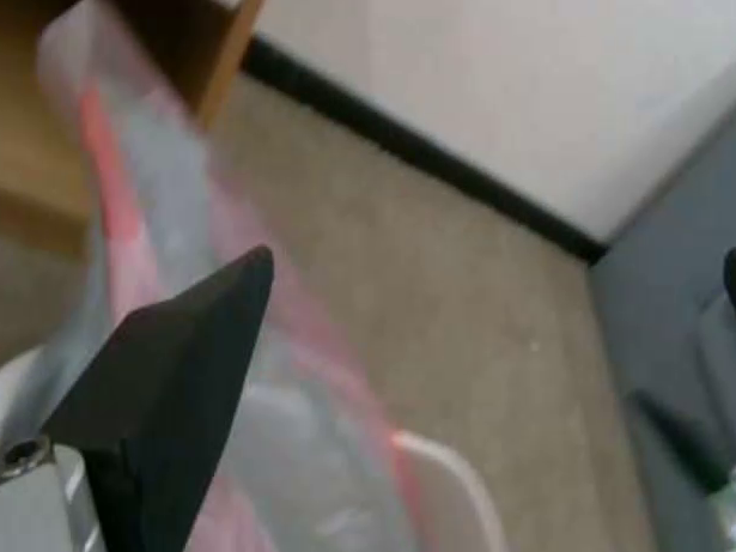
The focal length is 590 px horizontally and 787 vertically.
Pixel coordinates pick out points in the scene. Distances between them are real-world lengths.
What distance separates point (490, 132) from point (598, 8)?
222mm

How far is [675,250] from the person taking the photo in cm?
98.4

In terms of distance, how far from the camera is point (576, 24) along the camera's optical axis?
2.704ft

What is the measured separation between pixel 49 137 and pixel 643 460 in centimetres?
91.4

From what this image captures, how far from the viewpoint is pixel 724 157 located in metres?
0.94

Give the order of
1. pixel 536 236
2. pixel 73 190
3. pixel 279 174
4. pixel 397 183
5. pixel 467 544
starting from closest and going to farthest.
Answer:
pixel 467 544 → pixel 73 190 → pixel 279 174 → pixel 397 183 → pixel 536 236

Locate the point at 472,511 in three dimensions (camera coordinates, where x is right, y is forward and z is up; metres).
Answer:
(0.062, 0.342, -0.104)

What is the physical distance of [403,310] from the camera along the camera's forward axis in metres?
0.81

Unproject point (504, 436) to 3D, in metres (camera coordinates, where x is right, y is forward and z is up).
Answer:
(0.194, 0.814, -0.170)

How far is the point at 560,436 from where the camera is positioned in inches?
34.79

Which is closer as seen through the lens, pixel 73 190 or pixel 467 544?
pixel 467 544

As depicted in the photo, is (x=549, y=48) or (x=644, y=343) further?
(x=644, y=343)

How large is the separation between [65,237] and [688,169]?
974mm

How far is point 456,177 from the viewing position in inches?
39.14

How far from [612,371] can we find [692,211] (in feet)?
0.86

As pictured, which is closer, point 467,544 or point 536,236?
point 467,544

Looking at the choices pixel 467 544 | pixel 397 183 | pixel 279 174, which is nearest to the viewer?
pixel 467 544

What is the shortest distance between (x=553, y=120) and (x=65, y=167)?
702mm

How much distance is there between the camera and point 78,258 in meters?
0.57

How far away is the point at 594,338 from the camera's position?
3.521 feet

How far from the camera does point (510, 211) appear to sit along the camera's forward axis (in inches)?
41.83

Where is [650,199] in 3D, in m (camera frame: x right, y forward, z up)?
(0.549, 1.074, 0.112)

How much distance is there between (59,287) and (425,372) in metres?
0.42
